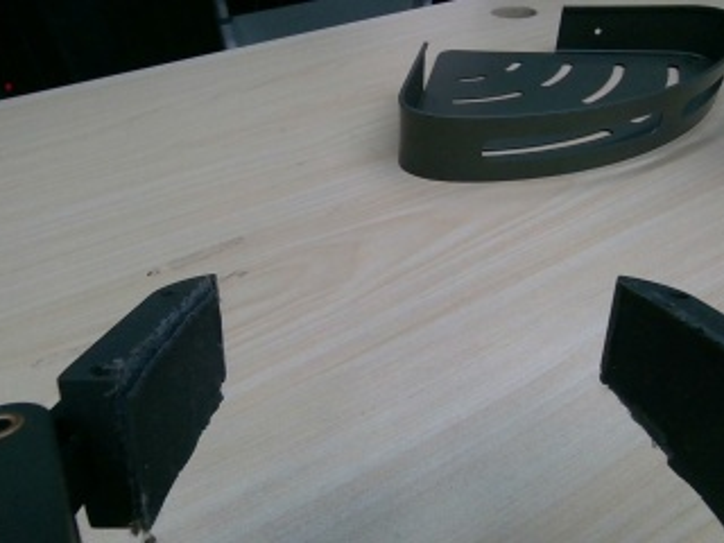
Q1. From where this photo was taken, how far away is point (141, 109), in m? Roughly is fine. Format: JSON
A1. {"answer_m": 0.40}

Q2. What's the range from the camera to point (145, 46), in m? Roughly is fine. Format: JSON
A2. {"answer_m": 1.22}

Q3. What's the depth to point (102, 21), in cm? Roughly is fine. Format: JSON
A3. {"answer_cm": 112}

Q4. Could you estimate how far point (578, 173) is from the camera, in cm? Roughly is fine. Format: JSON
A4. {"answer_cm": 29}

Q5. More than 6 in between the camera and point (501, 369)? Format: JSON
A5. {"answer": true}

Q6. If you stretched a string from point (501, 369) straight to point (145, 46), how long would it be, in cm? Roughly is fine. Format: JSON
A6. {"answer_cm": 133}

